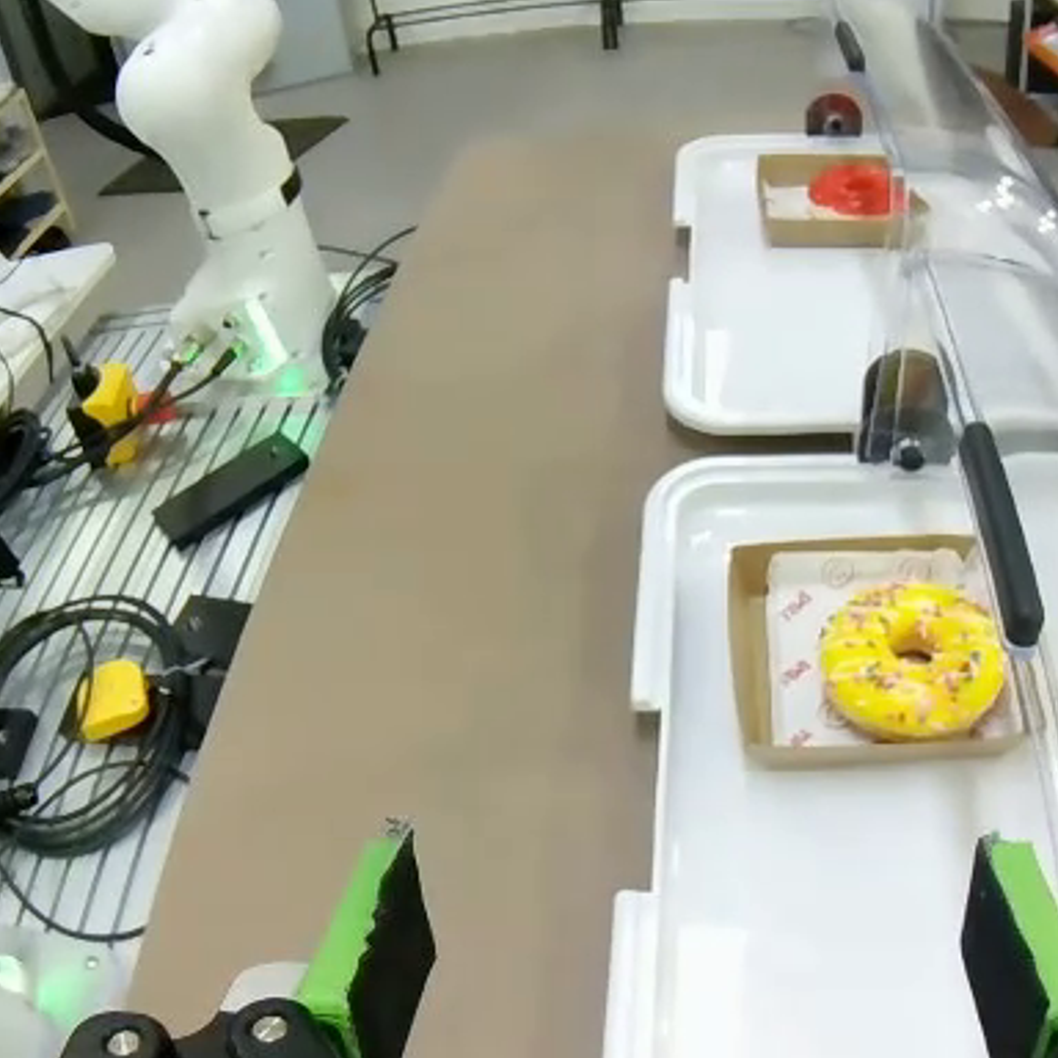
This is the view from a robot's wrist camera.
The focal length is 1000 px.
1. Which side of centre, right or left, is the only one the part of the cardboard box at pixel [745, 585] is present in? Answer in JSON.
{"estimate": "right"}
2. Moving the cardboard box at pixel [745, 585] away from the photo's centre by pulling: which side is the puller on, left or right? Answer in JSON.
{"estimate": "right"}
